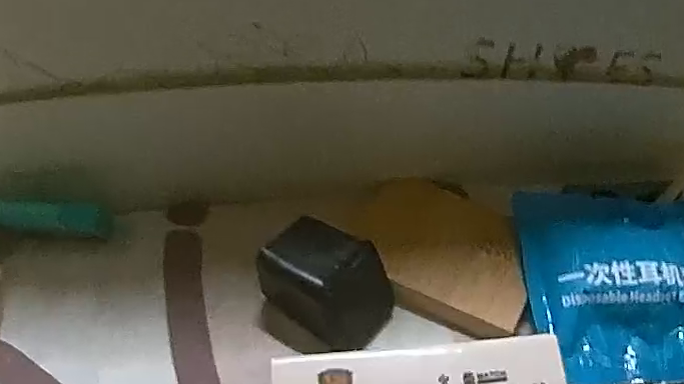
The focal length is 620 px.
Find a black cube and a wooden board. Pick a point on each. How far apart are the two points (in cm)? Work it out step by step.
Black cube: pixel (326, 281), depth ≈ 14.8 cm
Wooden board: pixel (452, 251), depth ≈ 17.8 cm
Difference in the image plane ≈ 3.3 cm
Depth difference = 17.8 − 14.8 = 3.0 cm
Total distance = √(difference in the image plane² + depth difference²) = √(3.3² + 3.0²) = 4.5 cm
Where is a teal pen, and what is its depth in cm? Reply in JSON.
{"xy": [21, 216], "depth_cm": 15.7}
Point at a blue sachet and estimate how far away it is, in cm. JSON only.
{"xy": [622, 296], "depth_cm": 16.4}
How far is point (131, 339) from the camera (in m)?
0.15
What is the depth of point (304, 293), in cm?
14.8
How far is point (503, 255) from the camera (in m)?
0.18
